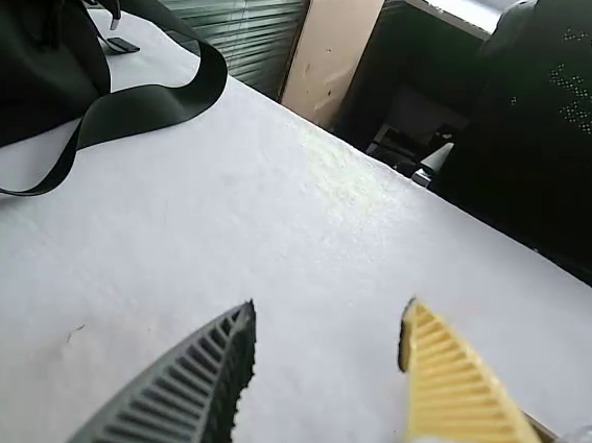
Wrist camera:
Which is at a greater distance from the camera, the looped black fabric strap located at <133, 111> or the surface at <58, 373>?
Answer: the looped black fabric strap located at <133, 111>
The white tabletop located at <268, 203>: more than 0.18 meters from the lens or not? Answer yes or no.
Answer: yes
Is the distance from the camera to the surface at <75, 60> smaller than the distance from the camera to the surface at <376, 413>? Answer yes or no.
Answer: no
